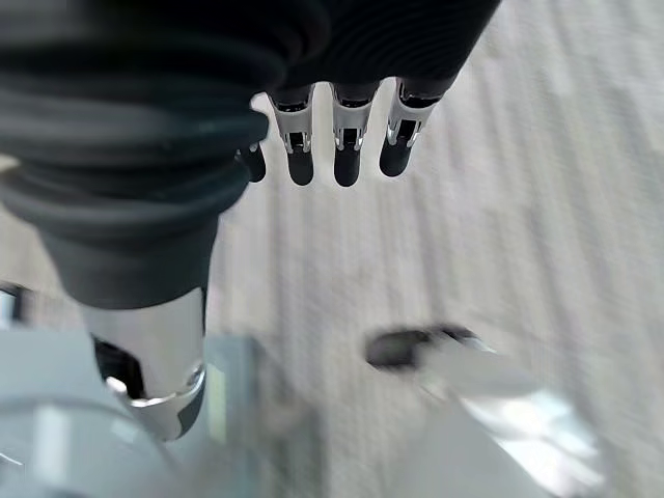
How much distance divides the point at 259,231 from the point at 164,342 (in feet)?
1.831

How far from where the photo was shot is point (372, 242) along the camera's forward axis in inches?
23.76

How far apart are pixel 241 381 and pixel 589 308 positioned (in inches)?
22.27

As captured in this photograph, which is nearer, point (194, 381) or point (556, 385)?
point (194, 381)

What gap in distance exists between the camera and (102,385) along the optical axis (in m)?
0.253

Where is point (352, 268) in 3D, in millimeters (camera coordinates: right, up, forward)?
(66, -9, 597)

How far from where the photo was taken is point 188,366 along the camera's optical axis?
11.4 cm

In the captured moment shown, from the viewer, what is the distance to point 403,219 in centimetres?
60.6

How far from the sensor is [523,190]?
59.0cm

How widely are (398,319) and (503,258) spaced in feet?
0.685

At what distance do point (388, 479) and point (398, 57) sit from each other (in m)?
0.577

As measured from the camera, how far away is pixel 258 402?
1.801 feet

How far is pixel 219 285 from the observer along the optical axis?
628 mm

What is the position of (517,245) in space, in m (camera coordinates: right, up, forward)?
(0.349, 0.031, 0.568)

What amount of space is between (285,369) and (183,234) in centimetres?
54.1

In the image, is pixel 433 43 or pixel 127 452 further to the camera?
pixel 127 452

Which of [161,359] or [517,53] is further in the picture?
[517,53]

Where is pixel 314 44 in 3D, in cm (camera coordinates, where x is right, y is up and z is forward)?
(0.0, 4.2, 6.3)

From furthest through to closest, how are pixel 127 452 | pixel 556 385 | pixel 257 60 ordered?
pixel 556 385, pixel 127 452, pixel 257 60

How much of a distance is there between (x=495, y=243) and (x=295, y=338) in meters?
0.391

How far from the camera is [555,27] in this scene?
25.78 inches

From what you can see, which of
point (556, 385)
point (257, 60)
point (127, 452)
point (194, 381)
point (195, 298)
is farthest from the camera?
point (556, 385)

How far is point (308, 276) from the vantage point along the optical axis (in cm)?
60.5
